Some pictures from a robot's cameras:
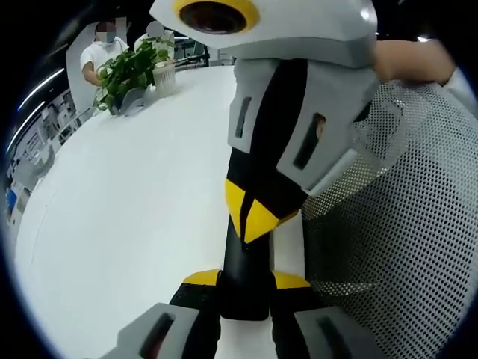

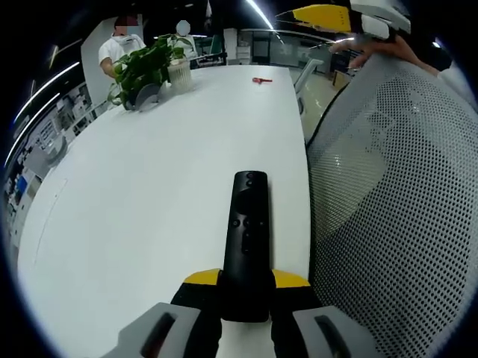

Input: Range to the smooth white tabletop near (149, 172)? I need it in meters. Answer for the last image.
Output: 0.204
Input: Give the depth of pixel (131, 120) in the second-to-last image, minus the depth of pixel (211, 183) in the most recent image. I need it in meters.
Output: 0.152
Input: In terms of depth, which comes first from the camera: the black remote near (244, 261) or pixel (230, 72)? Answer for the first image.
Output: black remote near (244, 261)
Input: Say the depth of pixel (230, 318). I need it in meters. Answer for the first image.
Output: 0.096
